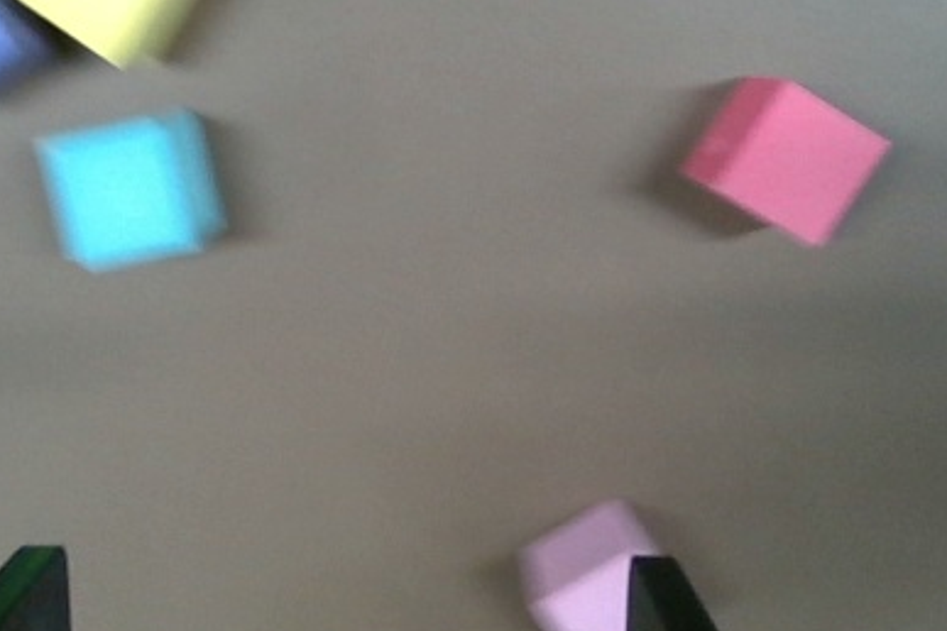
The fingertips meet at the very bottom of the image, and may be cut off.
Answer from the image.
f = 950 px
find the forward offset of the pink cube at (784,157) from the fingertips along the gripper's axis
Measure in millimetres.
About 292 mm, forward only.
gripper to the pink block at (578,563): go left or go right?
The pink block at (578,563)? right.
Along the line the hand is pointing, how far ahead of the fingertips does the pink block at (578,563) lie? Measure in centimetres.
34.3 cm or so.
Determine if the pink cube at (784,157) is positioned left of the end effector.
No
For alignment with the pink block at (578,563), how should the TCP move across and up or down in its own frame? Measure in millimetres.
It's 103 mm right and 144 mm down.
